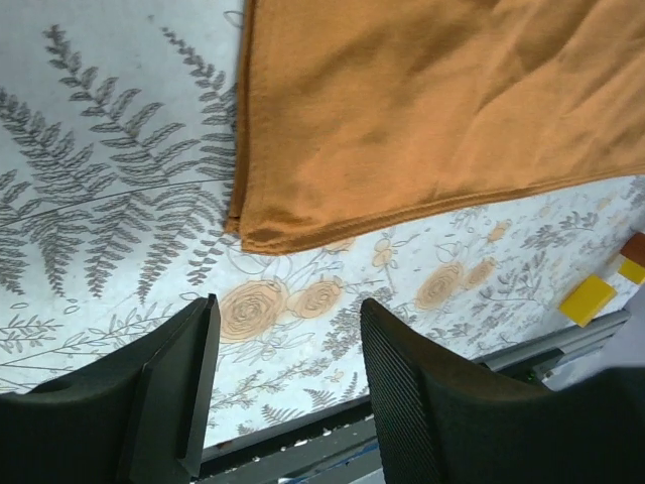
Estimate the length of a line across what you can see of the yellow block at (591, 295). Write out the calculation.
Real size ≈ 5.1 cm
Endpoints: (569, 318), (605, 282)
Size in the image = √((605 − 569)² + (318 − 282)²) = 51 px
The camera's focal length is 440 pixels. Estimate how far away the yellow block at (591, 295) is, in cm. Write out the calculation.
Distance = focal length × real size / size in the image = 440 × 5.1 / 51 = 44.0 cm
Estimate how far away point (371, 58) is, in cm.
16.0
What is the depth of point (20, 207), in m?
0.129
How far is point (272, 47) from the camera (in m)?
0.138
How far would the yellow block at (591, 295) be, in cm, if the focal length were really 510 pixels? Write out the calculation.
Distance = focal length × real size / size in the image = 510 × 5.1 / 51 = 51.0 cm
